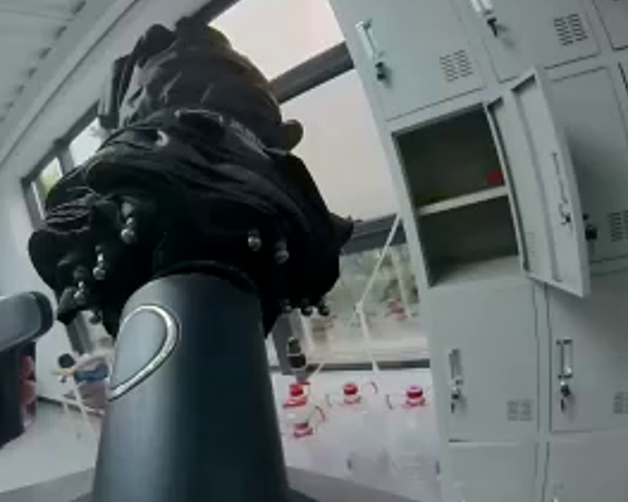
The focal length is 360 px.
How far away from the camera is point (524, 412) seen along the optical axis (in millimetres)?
983

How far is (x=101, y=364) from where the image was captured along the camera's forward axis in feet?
9.030

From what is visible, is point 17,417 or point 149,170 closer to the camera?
point 149,170

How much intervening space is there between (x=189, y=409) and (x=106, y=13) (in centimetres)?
245.3

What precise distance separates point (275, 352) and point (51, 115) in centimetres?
253.6

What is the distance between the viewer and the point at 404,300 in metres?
1.959

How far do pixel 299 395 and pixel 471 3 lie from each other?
1.575 metres

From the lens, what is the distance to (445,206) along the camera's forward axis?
1.030 meters

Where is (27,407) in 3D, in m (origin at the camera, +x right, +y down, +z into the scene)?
(-0.175, 0.100, 0.167)

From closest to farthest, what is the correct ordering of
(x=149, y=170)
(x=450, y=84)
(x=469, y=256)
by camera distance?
1. (x=149, y=170)
2. (x=450, y=84)
3. (x=469, y=256)

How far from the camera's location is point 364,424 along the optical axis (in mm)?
1385

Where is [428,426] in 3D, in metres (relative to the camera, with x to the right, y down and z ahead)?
(0.462, 0.652, 1.321)

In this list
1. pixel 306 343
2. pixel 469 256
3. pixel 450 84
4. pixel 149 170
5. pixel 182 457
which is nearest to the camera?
pixel 182 457

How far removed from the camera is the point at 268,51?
1.923 m

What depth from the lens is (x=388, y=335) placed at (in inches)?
79.78

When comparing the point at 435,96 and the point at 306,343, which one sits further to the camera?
the point at 306,343

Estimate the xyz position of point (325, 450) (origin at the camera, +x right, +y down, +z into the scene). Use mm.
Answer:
(82, 824, 1408)

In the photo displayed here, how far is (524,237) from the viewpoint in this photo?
0.921m

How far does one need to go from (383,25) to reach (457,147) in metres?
0.535

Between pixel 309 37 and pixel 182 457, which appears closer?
pixel 182 457

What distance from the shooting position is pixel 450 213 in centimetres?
137.5

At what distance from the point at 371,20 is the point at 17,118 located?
114.60 inches

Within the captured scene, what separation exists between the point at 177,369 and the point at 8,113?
3.611 m
